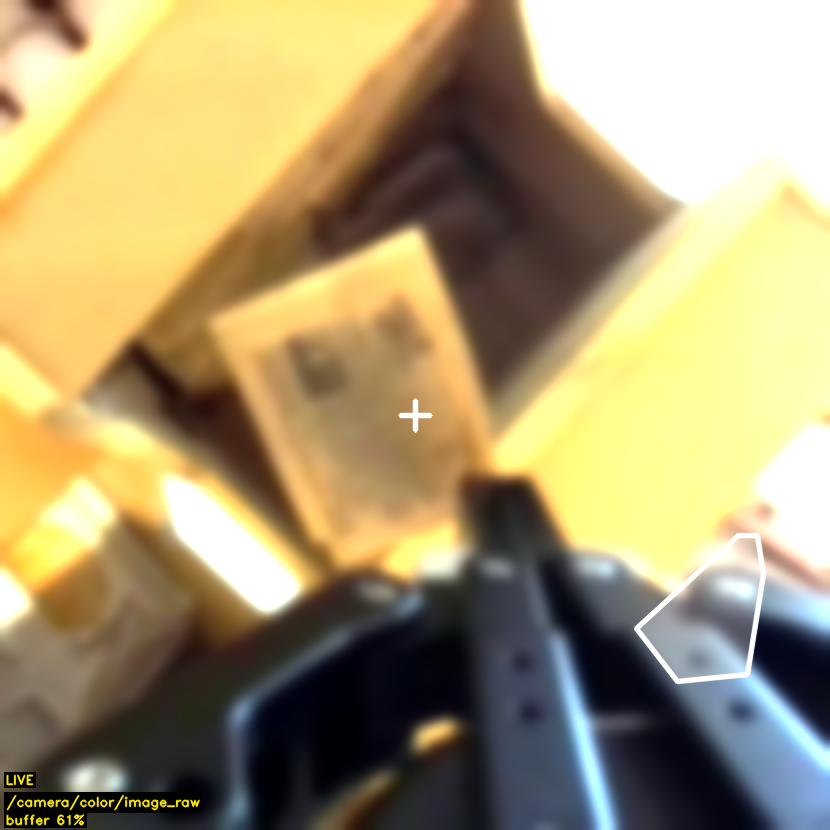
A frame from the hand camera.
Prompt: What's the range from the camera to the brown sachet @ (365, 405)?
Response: About 17.8 centimeters.

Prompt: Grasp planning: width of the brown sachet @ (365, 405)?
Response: About 4.7 centimeters.

